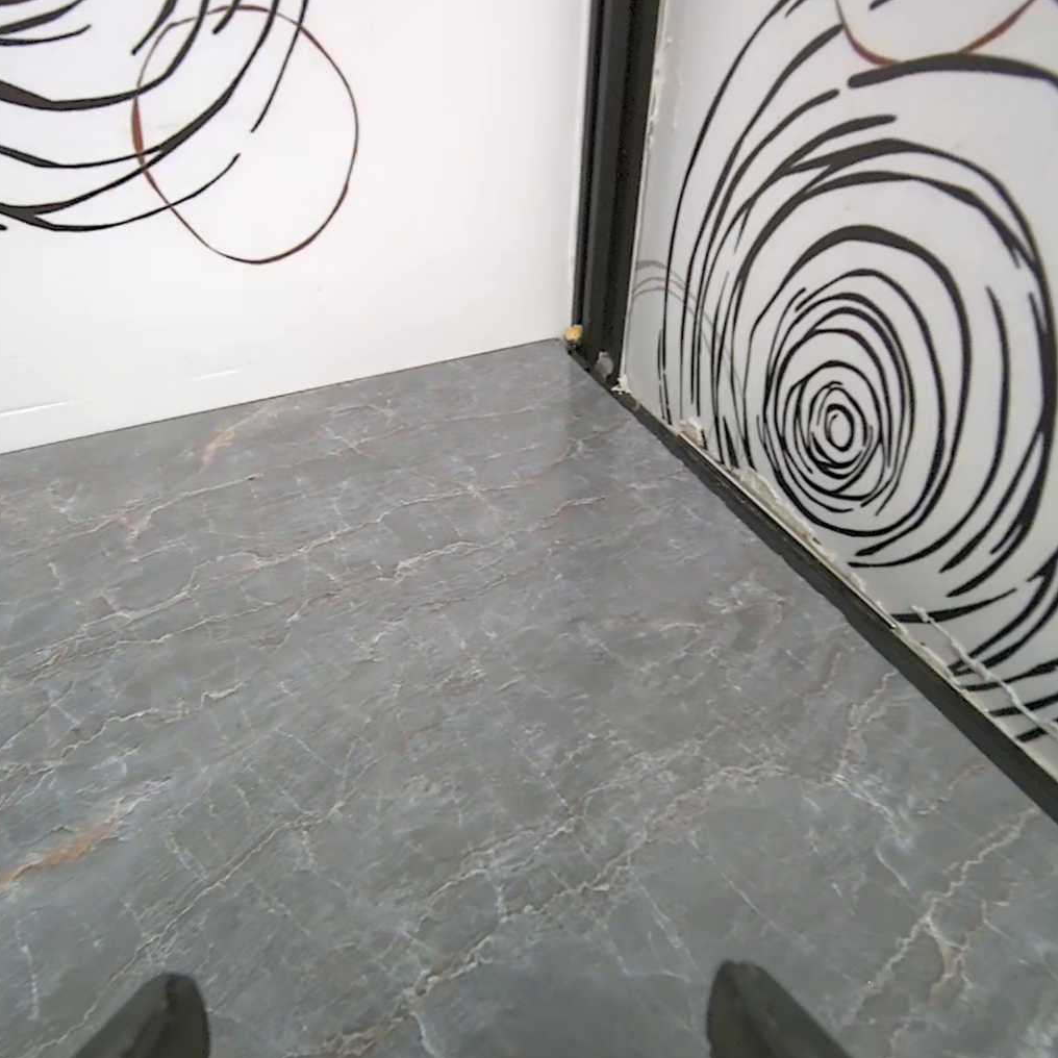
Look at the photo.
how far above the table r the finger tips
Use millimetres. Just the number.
93
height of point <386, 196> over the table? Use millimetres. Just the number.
85
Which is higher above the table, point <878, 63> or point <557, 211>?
point <878, 63>
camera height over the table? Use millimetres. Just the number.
193
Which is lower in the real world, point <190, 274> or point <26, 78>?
point <190, 274>
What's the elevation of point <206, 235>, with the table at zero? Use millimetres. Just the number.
80
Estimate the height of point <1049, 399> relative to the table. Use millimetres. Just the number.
68
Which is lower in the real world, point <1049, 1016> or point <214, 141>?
point <1049, 1016>
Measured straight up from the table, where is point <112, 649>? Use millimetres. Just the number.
0
